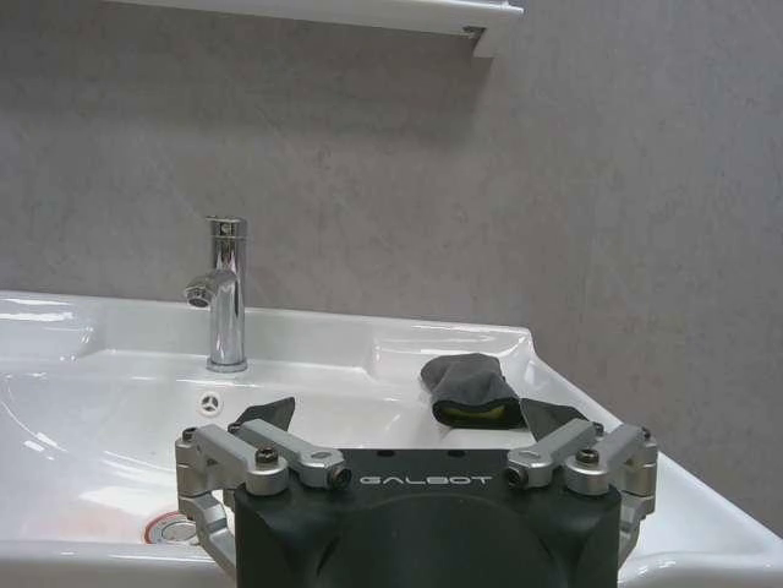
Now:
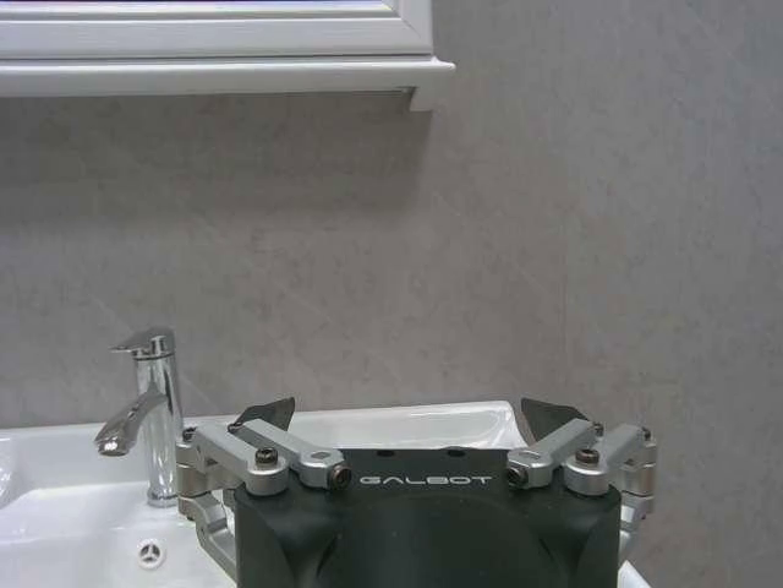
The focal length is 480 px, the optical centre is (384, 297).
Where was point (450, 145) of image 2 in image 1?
[505, 91]
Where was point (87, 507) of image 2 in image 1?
[155, 366]
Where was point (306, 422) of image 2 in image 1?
[346, 322]
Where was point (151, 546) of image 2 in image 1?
[211, 398]
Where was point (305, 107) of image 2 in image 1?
[380, 41]
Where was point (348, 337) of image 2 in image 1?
[392, 253]
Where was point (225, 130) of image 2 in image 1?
[308, 54]
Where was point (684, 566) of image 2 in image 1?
hidden
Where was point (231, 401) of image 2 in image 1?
[283, 297]
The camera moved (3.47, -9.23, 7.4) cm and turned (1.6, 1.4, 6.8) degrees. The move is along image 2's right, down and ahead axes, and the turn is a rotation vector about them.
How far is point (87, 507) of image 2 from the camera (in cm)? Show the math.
Match in image 1: (155, 366)
Lens distortion: small
Without the rotation = (155, 366) rotated by (-1.6, -1.4, -6.8) degrees = (150, 408)
Parallax in y = 408 − 507 = -99 px
Pixels from centre = 408 − 297 = 111 px
Depth = (focal length × move down − pixels from centre × move ahead) / parallax = (480 × (-9.23) − 111 × 7.4) / (-99) = (-4430.4 − 821.4) / (-99) = -5251.8 / (-99) = 53.0 cm
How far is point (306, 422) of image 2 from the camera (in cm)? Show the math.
Match in image 1: (346, 322)
Lens distortion: small
Without the rotation = (346, 322) rotated by (-1.6, -1.4, -6.8) degrees = (338, 341)
Parallax in y = 341 − 422 = -81 px
Pixels from centre = 341 − 297 = 44 px
Depth = (focal length × move down − pixels from centre × move ahead) / parallax = (480 × (-9.23) − 44 × 7.4) / (-81) = (-4430.4 − 325.6) / (-81) = -4756 / (-81) = 58.7 cm
